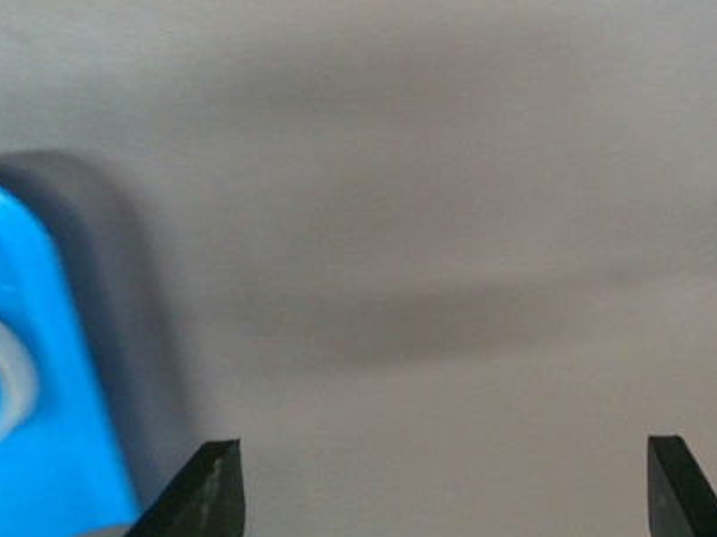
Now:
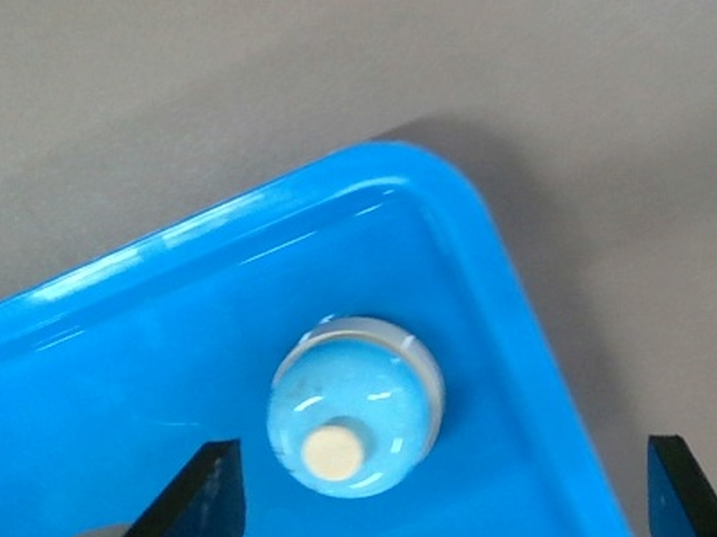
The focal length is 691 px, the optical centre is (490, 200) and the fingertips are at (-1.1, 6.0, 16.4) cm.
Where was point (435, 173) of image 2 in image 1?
[7, 210]
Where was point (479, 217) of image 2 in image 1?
[46, 256]
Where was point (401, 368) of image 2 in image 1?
out of view
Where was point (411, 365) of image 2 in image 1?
out of view
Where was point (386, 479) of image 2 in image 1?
out of view
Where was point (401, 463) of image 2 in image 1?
out of view
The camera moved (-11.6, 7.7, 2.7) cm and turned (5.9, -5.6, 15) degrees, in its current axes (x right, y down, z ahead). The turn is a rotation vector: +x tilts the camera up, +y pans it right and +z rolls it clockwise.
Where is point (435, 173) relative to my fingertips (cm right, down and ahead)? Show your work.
Same point in image 1: (7, 210)
Lens distortion: small
Corrected for the turn = (7, 210) rotated by (-5.9, 5.6, -15) degrees = (121, 389)
Parallax in x = 121 - 435 = -314 px
Pixels from centre = 121 - 490 = -369 px
Depth = (focal length * move right - pixels from centre * move ahead) / parallax = (691 * (-11.6) - (-369) * 2.7) / (-314) = (-8015.6 - (-996.3)) / (-314) = -7019.3 / (-314) = 22.4 cm
Right of the camera = (x - centre x) * depth / focal length = (435 - 490) * 22.4 / 691 = -1.8 cm
Down from the camera = (y - centre y) * depth / focal length = (173 - 200) * 22.4 / 691 = -0.9 cm
Offset = (right, down, depth) - fingertips = (-1.8, -0.9, 22.4) - (-1.1, 6.0, 16.4) = (-0.7, -6.9, 6.0) cm
Between the fingers? no
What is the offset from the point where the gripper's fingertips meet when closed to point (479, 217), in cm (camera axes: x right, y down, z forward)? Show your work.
Same point in image 1: (46, 256)
Lens distortion: small
Corrected for the turn = (46, 256) rotated by (-5.9, 5.6, -15) degrees = (164, 424)
Parallax in x = 164 - 479 = -315 px
Pixels from centre = 164 - 490 = -326 px
Depth = (focal length * move right - pixels from centre * move ahead) / parallax = (691 * (-11.6) - (-326) * 2.7) / (-315) = (-8015.6 - (-880.2)) / (-315) = -7135.4 / (-315) = 22.7 cm
Right of the camera = (x - centre x) * depth / focal length = (479 - 490) * 22.7 / 691 = -0.4 cm
Down from the camera = (y - centre y) * depth / focal length = (217 - 200) * 22.7 / 691 = 0.6 cm
Offset = (right, down, depth) - fingertips = (-0.4, 0.6, 22.7) - (-1.1, 6.0, 16.4) = (0.7, -5.4, 6.3) cm
Between the fingers? no
